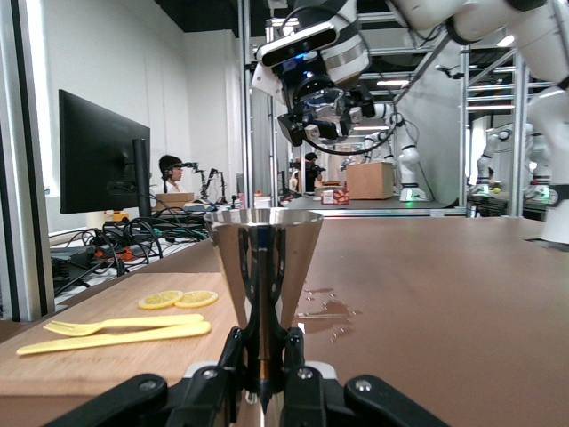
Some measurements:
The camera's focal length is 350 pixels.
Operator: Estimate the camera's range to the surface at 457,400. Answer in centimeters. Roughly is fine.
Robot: about 26 centimeters
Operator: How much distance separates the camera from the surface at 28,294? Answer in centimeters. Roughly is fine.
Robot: about 42 centimeters
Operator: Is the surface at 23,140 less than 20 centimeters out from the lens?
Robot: no
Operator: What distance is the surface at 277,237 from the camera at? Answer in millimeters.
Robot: about 109 millimeters
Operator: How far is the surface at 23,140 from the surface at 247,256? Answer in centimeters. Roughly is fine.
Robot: about 44 centimeters
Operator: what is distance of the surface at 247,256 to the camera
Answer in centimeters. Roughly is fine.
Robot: about 11 centimeters
